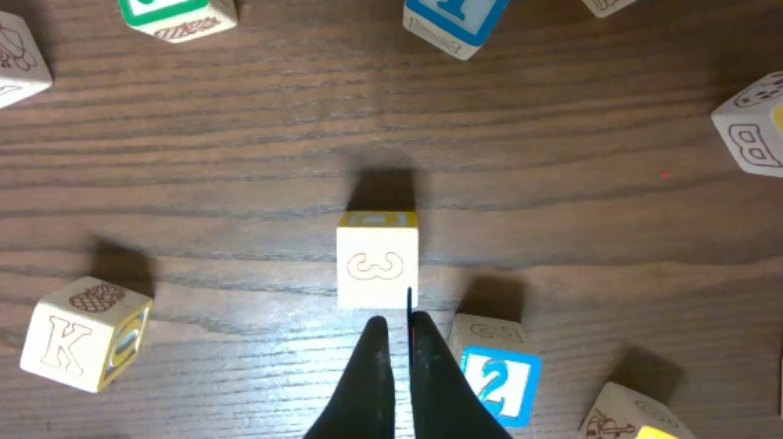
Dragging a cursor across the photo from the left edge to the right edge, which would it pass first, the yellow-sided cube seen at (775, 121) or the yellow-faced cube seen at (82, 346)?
the yellow-faced cube
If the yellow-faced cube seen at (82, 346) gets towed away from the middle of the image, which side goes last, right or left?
right
